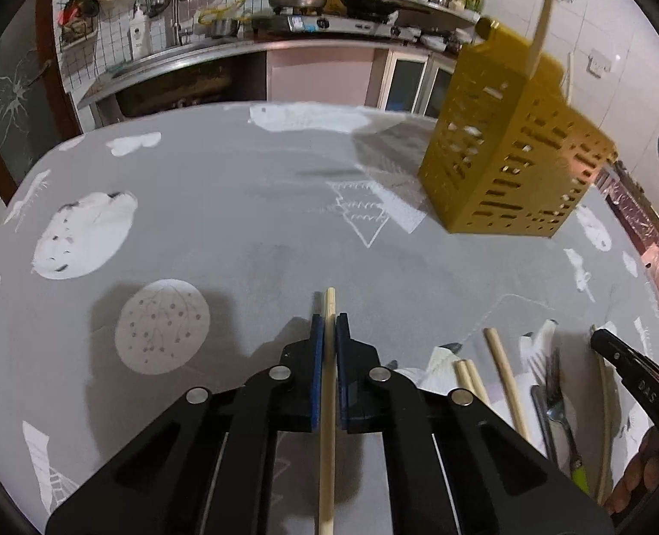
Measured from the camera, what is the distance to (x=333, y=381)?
112mm

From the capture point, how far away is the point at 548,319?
5.85 inches

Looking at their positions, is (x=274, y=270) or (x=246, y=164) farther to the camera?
(x=246, y=164)

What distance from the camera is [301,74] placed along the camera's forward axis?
79.6cm

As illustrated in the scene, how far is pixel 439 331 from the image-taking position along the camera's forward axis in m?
0.139

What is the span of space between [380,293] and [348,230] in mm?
48

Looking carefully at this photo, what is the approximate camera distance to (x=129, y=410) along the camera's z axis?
91 mm

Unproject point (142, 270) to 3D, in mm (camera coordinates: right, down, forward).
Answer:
(-115, 3, 135)

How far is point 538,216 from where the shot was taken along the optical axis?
0.177 m

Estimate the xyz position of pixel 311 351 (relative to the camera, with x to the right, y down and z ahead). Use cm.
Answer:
(-0.6, 2.9, 8.8)

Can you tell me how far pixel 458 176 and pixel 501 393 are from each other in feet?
0.484

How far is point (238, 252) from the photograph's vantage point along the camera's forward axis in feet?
0.497

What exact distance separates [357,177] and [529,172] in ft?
0.442

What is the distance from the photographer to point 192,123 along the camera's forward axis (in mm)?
232

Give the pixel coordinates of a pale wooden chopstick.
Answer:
(327,413)

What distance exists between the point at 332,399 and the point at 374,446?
0.106 feet

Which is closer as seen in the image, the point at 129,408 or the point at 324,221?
the point at 129,408

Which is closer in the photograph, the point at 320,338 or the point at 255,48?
the point at 320,338

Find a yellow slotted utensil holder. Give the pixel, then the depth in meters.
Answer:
(518, 164), 0.133 meters
